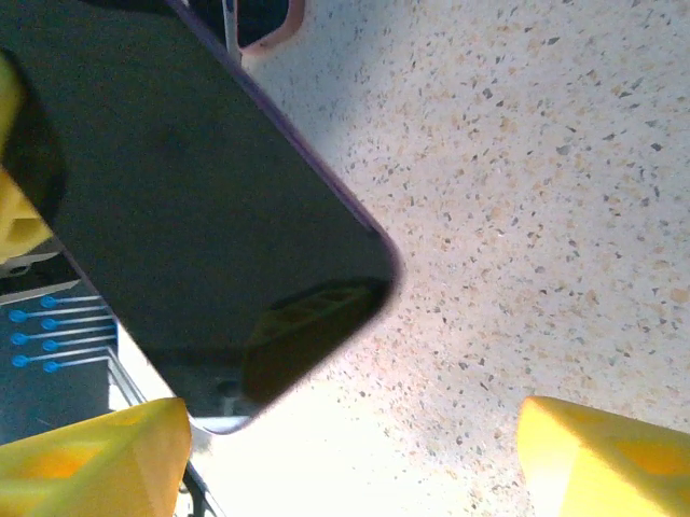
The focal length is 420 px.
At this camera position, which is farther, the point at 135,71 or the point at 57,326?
the point at 57,326

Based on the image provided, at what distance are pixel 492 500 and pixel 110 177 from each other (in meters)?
0.184

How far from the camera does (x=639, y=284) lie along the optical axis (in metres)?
0.131

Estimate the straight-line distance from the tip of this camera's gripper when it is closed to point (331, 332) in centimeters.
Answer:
2.0

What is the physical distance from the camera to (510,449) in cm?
16.7

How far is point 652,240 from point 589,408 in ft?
0.245

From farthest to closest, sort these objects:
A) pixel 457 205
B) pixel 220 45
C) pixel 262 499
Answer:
pixel 262 499, pixel 457 205, pixel 220 45

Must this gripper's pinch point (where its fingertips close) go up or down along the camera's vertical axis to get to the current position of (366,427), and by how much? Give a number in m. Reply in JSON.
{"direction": "down", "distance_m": 0.056}

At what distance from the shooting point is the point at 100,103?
4.09 inches

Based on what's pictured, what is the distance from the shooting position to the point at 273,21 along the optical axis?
26.8 cm

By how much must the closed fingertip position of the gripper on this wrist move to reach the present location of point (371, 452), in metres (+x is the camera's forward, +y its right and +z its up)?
(0.137, 0.012, -0.070)

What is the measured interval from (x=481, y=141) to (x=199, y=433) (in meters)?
0.391

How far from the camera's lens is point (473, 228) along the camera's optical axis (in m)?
0.176

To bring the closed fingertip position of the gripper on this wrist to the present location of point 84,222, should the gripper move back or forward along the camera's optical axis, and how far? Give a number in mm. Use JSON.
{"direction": "forward", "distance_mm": 18}

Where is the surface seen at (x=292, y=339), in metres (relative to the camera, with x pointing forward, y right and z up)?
(0.094, -0.012, -0.017)

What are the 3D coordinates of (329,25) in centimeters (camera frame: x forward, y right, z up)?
(24.0, -1.0, 13.6)

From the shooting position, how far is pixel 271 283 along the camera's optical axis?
0.310ft

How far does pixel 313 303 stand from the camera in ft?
0.300

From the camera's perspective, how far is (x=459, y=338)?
0.184m

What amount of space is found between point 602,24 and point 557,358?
0.114m

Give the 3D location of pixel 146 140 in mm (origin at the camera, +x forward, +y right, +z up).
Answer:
(101, -48, 29)

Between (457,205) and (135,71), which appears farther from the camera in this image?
(457,205)

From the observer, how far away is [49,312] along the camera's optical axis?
66.5 cm

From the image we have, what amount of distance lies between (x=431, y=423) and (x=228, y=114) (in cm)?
16.4

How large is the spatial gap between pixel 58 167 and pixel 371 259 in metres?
0.089

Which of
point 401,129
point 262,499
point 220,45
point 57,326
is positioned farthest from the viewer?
point 57,326

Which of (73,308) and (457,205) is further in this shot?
(73,308)
